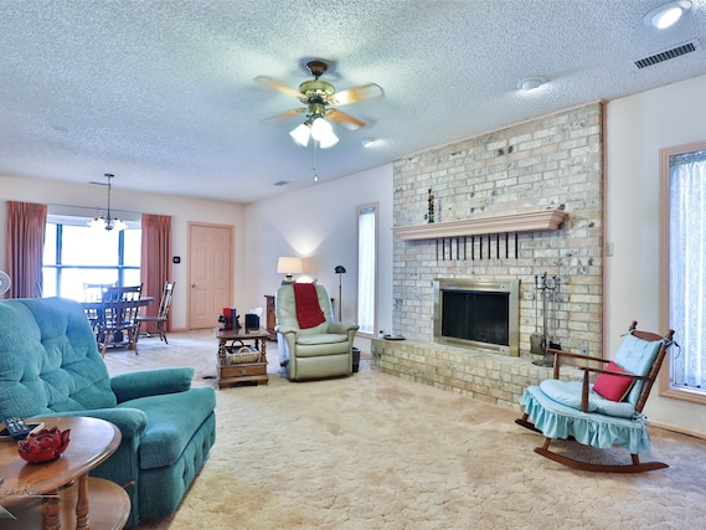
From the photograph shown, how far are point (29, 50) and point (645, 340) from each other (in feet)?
14.4

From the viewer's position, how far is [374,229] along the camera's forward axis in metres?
5.88

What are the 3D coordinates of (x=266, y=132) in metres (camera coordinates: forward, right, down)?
(4.36, -0.90, -1.37)

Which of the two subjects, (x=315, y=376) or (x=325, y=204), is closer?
(x=315, y=376)

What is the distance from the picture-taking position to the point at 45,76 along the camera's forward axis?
10.3ft

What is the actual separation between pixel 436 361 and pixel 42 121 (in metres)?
4.52

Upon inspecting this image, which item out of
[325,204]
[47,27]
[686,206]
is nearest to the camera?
[47,27]

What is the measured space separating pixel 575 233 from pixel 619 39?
5.15 feet

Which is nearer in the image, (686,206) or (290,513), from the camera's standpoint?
(290,513)

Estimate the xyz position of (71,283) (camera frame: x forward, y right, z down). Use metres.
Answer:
(7.15, -4.77, 0.31)

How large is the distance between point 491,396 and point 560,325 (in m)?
0.88

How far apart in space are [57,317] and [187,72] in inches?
74.9

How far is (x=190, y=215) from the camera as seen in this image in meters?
8.24

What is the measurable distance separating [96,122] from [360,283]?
368 cm

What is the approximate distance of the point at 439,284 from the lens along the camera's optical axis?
476 centimetres

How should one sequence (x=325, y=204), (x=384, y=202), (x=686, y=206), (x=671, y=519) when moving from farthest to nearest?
1. (x=325, y=204)
2. (x=384, y=202)
3. (x=686, y=206)
4. (x=671, y=519)

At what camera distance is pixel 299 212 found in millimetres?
7326

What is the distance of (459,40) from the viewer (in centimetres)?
263

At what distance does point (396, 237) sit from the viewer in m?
5.31

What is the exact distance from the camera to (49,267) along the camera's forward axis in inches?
273

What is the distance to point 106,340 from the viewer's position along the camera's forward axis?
567 centimetres

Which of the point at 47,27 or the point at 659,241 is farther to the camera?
the point at 659,241

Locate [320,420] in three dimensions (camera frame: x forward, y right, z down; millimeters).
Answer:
(3319, -253, 1220)
